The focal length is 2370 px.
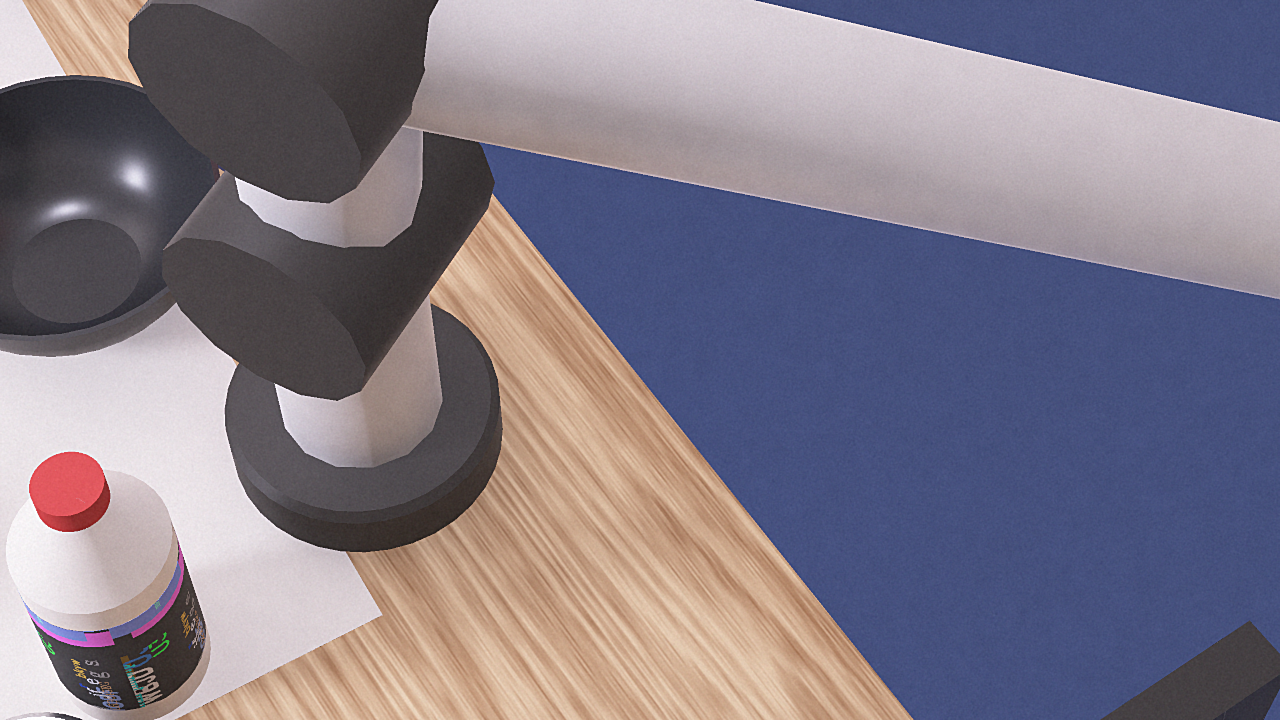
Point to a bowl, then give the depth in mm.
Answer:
(88,212), 1208 mm

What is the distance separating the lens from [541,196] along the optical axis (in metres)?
2.351

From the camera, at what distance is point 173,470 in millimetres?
1129

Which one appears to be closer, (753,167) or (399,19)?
(399,19)

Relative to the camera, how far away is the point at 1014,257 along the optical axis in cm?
231.1

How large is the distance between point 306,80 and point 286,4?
0.027m

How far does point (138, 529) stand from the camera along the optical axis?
972 millimetres

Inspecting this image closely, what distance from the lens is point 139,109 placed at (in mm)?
1189

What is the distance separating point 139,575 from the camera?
3.188 feet

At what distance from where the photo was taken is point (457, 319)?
3.738ft

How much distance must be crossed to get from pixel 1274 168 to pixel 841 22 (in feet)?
0.663

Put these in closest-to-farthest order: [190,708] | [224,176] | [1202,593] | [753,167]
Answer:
[753,167] → [224,176] → [190,708] → [1202,593]

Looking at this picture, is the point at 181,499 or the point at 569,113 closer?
the point at 569,113

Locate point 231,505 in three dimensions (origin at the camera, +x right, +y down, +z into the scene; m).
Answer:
(-0.193, 0.069, 1.119)

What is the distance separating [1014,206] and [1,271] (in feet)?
1.720

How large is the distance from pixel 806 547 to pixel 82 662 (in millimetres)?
1192

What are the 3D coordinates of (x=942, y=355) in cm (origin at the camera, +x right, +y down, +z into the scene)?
(28.7, -0.4, 224.7)

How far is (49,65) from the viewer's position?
1.268m
